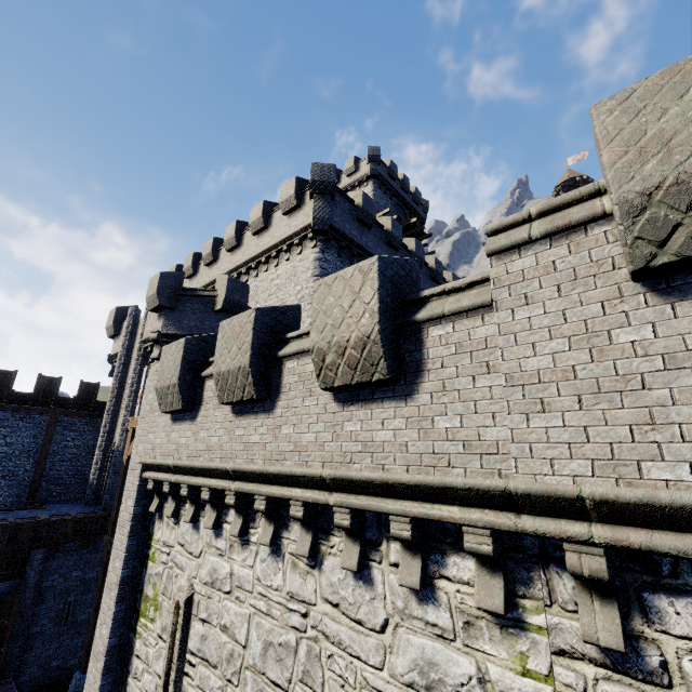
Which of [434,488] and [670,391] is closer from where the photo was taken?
[670,391]

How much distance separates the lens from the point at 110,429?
63.4 feet

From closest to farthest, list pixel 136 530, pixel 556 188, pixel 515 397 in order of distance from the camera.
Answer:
pixel 515 397, pixel 136 530, pixel 556 188

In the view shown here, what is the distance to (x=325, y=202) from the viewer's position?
1816 centimetres

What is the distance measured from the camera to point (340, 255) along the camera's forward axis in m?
18.8

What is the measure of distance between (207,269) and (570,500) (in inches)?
1046

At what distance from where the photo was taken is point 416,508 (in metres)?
4.29

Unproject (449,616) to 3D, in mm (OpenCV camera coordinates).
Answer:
(1237, 3244, 4145)

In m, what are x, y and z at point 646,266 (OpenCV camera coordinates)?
(2.66, -0.70, 3.06)

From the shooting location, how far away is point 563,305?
367cm

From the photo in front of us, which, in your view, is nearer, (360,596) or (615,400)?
(615,400)

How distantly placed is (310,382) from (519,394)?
3.38 metres

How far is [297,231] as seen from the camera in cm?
1881

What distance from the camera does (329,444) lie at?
17.7 feet

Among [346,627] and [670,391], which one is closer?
[670,391]

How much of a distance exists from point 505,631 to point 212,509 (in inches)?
241

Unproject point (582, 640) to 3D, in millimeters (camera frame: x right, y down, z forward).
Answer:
(2259, 2817, 3309)

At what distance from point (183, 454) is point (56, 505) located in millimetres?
15296

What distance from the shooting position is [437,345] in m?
4.58

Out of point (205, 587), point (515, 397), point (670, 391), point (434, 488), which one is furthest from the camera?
point (205, 587)

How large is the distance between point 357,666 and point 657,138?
273 inches

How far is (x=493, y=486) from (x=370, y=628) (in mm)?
2906

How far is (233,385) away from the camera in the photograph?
693 cm
